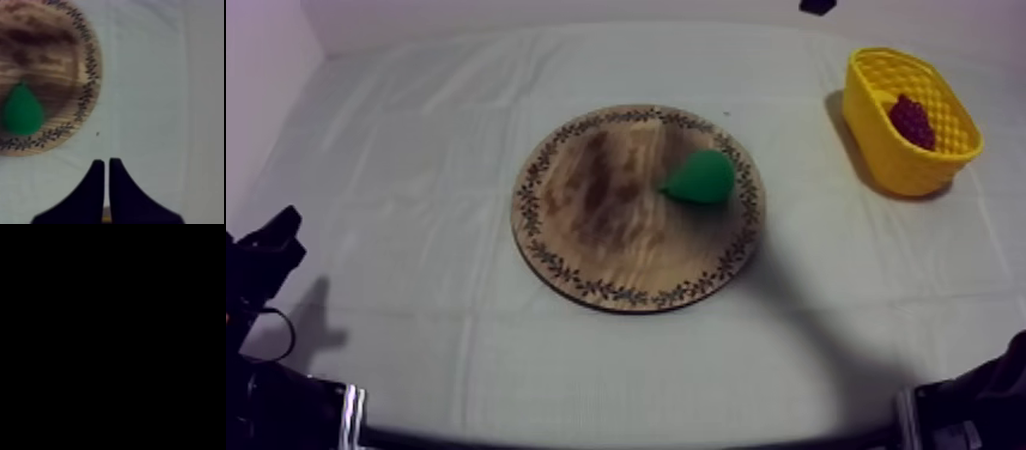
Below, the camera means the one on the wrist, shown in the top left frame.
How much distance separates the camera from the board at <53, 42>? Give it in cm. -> 38.3 cm from the camera.
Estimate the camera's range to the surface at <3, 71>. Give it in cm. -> It's 34.7 cm away.
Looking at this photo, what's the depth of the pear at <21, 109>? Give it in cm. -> I'd say 32.0 cm.
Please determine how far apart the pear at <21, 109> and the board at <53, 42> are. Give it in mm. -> 137 mm
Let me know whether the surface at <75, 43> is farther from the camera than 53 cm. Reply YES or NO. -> NO
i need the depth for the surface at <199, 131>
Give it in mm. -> Estimated at 526 mm.
